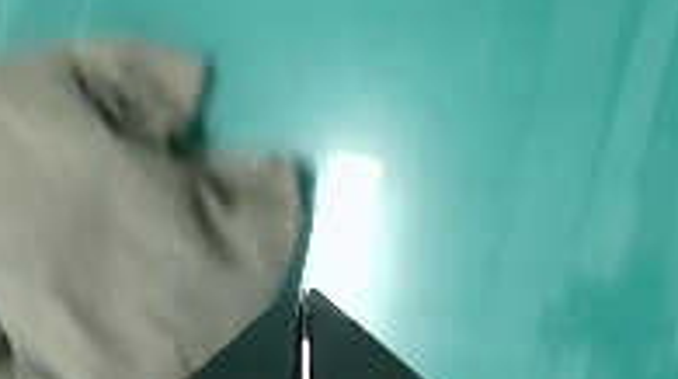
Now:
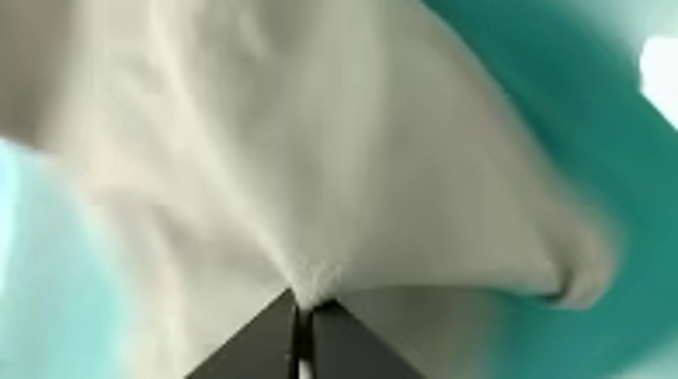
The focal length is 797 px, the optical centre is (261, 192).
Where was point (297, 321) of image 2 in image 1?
on the gripper
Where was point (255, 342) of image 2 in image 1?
on the gripper
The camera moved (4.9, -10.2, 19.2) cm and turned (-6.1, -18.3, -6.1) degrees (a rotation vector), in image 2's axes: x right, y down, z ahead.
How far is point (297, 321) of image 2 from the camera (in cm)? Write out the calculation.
Same point in image 1: it moves with the camera, so can't triangulate
Depth by eye ≈ 14.9 cm
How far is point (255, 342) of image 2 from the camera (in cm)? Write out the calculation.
Same point in image 1: it moves with the camera, so can't triangulate
Depth by eye ≈ 13.6 cm
